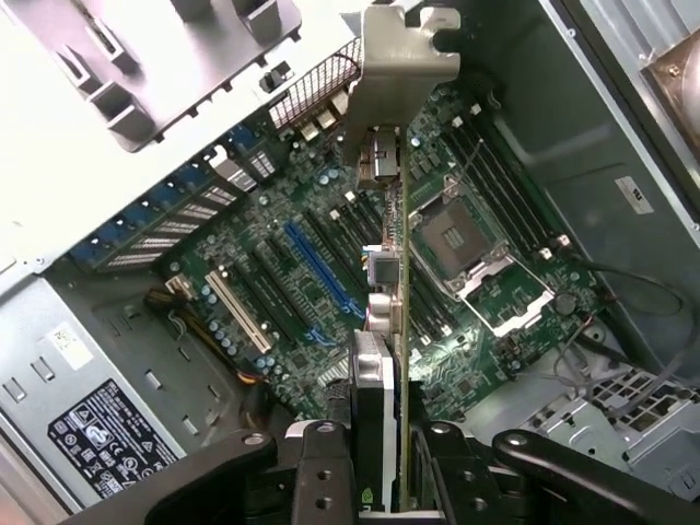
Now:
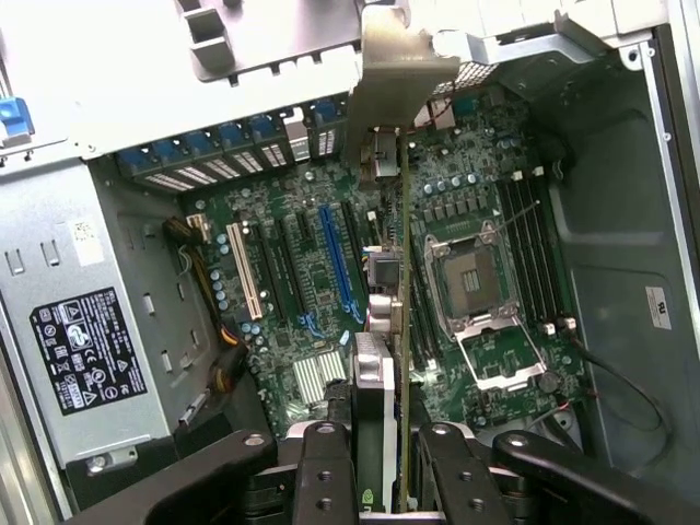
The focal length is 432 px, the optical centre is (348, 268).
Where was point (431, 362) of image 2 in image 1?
[445, 329]
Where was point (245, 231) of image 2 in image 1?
[224, 274]
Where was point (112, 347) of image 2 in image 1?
[132, 432]
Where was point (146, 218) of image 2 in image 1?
[123, 301]
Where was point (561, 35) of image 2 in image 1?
out of view
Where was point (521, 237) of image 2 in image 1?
[484, 178]
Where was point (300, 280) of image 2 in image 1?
[293, 299]
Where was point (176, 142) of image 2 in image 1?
[120, 222]
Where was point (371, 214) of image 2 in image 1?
[334, 213]
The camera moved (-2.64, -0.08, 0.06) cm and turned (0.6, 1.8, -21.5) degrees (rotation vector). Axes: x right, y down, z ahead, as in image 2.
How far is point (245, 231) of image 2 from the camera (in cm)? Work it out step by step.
In image 1: (224, 274)
Lens distortion: small
With the camera's turn undone = (224, 274) rotated by (-0.6, -1.8, 21.5) degrees = (215, 230)
Parallax in x = 215 - 245 = -30 px
Pixels from centre = 215 - 348 = -133 px
Depth = (focal length * move right - pixels from centre * move ahead) / parallax = (432 * (-2.64) - (-133) * 0.06) / (-30) = (-1140.48 - (-7.98)) / (-30) = -1132.5 / (-30) = 37.8 cm
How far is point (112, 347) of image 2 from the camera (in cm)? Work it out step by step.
In image 1: (132, 432)
Lens distortion: small
With the camera's turn undone = (132, 432) rotated by (-0.6, -1.8, 21.5) degrees = (67, 345)
Parallax in x = 67 - 112 = -45 px
Pixels from centre = 67 - 348 = -281 px
Depth = (focal length * move right - pixels from centre * move ahead) / parallax = (432 * (-2.64) - (-281) * 0.06) / (-45) = (-1140.48 - (-16.86)) / (-45) = -1123.62 / (-45) = 25.0 cm
